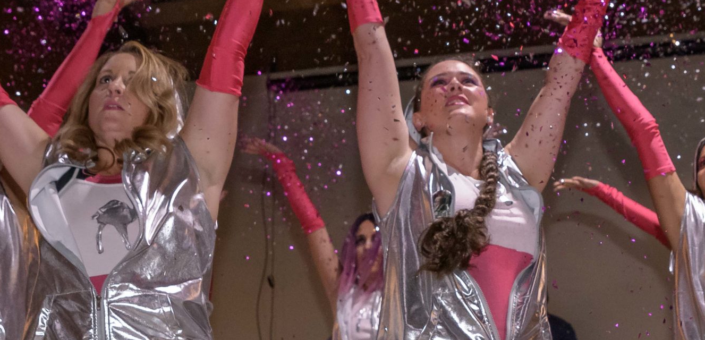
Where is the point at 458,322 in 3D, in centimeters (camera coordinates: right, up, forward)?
(22, -31, 223)

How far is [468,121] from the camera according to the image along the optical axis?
2.51 m

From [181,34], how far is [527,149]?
4.85 metres

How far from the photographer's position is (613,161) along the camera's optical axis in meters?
8.01

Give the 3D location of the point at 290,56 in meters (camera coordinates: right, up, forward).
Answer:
(-0.47, 0.86, 8.27)

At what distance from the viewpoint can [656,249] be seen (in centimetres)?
800

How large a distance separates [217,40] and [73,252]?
1.79 feet

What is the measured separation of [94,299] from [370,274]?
2.55 meters

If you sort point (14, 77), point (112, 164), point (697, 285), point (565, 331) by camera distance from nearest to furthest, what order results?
point (112, 164) → point (697, 285) → point (14, 77) → point (565, 331)

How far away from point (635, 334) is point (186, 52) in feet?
12.7

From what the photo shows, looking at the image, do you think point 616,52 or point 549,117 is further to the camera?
point 616,52

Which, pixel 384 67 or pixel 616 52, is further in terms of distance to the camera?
pixel 616 52

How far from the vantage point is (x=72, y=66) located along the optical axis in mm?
2969

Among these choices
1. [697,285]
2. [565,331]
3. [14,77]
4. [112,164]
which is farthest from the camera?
[565,331]

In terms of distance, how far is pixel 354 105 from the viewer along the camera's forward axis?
26.8 ft

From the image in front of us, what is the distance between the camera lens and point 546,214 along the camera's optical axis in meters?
8.21

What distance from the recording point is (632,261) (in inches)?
313

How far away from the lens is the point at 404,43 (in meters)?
7.92

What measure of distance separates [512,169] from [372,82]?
39 cm

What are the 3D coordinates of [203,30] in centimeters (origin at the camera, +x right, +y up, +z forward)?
(-86, 81, 629)

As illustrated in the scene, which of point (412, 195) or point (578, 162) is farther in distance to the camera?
point (578, 162)

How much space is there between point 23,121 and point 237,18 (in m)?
0.50

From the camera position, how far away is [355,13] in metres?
2.44
